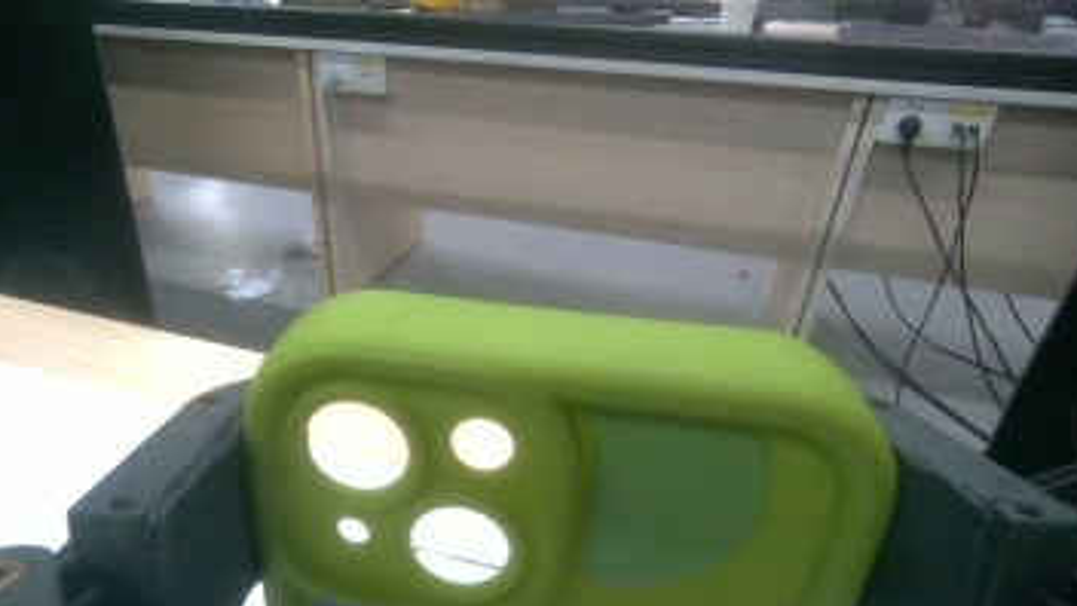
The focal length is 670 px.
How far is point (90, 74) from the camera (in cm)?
121.7
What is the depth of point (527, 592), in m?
0.084
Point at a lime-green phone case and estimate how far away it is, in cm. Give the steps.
Position in the image: (576, 494)
Edges: (255, 512), (888, 512)
Apparent size = 888 − 255 = 633 px
Actual size ≈ 7.8 cm
Distance = focal length × actual size ÷ apparent size = 670 × 7.8 ÷ 633 = 8.3 cm
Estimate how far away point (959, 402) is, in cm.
157.1
